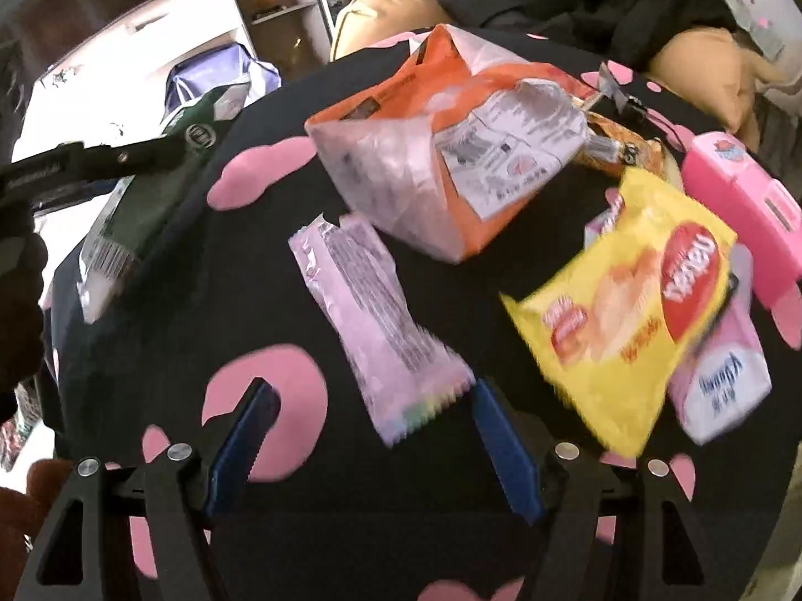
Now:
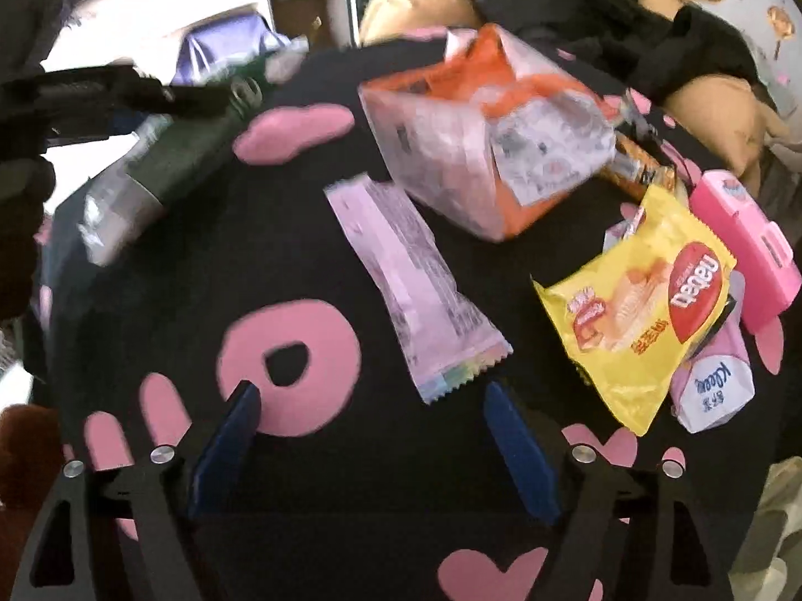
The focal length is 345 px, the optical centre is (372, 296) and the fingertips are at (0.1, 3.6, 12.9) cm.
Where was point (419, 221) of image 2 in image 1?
[374, 253]
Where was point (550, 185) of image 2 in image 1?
[511, 189]
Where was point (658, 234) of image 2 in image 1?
[642, 221]
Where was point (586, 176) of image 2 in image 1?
[556, 170]
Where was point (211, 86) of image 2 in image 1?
[168, 137]
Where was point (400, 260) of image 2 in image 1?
[350, 301]
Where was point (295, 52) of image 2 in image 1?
[241, 90]
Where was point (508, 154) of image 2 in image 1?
[465, 163]
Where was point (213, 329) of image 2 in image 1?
[197, 381]
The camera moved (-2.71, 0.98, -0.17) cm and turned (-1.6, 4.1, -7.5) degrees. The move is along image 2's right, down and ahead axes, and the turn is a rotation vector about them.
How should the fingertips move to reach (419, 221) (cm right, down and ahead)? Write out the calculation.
Same point in image 1: (374, 253)
Lens distortion: small
Corrected for the turn = (374, 253) rotated by (1.6, -4.1, 7.5) degrees = (356, 242)
Disparity in x = 356 - 419 = -63 px
Pixels from centre = 356 - 372 = -16 px
Depth = (focal length * move right - pixels from centre * move ahead) / disparity = (345 * (-2.71) - (-16) * (-0.17)) / (-63) = (-934.95 - 2.72) / (-63) = -937.67 / (-63) = 14.9 cm
Right of the camera = (x - centre x) * depth / focal length = (419 - 372) * 14.9 / 345 = 2.0 cm
Down from the camera = (y - centre y) * depth / focal length = (221 - 296) * 14.9 / 345 = -3.2 cm
From the fingertips = (right, down, depth) - fingertips = (2.0, -3.2, 14.9) - (0.1, 3.6, 12.9) = (1.9, -6.8, 2.0) cm
Between the fingers? no
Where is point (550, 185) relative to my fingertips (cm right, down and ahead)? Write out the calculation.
Same point in image 1: (511, 189)
Lens distortion: too large to triangulate
Depth ≈ 14.2 cm
Right of the camera ≈ 8.4 cm
Down from the camera ≈ -5.3 cm
From the fingertips = (right, down, depth) - fingertips = (8.4, -5.3, 14.2) - (0.1, 3.6, 12.9) = (8.3, -8.9, 1.3) cm
Between the fingers? no
